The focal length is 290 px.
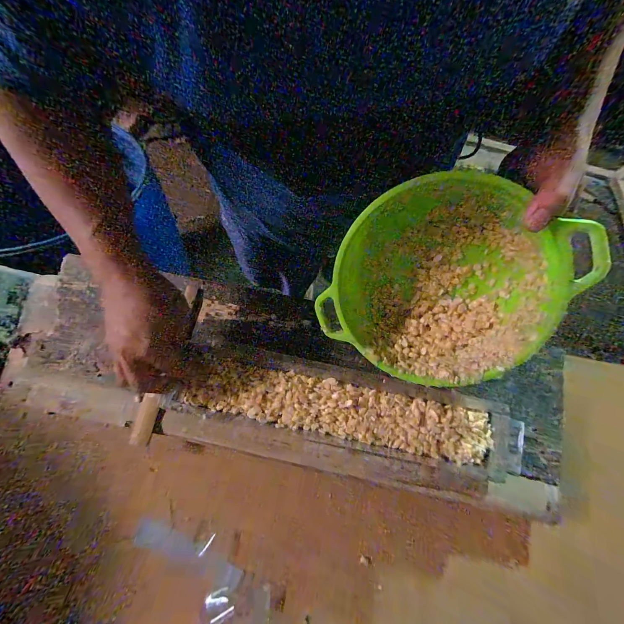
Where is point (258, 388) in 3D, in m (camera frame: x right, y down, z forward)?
(-0.067, 0.096, 0.362)

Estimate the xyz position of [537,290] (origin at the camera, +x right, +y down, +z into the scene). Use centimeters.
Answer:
(22.0, -2.1, 28.4)

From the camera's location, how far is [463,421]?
34.5 cm

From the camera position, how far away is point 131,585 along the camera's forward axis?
14.71 inches

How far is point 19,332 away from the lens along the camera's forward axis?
0.45 metres

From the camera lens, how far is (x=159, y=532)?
1.327ft

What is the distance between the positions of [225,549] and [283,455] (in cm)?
16.4

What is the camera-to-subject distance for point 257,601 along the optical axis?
15.29 inches

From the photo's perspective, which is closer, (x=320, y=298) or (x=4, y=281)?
(x=320, y=298)

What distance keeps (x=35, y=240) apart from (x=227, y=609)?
0.77 meters

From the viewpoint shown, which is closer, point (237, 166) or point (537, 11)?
point (537, 11)

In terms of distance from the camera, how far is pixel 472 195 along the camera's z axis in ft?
1.00

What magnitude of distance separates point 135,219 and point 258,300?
0.582 ft

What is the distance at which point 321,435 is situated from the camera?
0.35m

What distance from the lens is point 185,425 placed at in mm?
393

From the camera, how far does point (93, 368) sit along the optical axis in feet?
1.36

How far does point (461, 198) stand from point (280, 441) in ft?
1.17

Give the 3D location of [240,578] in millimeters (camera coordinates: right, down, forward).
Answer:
(-98, 362, 396)

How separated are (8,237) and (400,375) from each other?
31.41 inches

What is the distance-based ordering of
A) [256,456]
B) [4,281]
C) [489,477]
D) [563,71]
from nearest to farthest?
1. [563,71]
2. [489,477]
3. [256,456]
4. [4,281]

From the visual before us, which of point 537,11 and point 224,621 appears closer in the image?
point 537,11

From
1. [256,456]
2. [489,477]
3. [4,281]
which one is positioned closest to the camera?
[489,477]

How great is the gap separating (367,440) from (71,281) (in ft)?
1.55
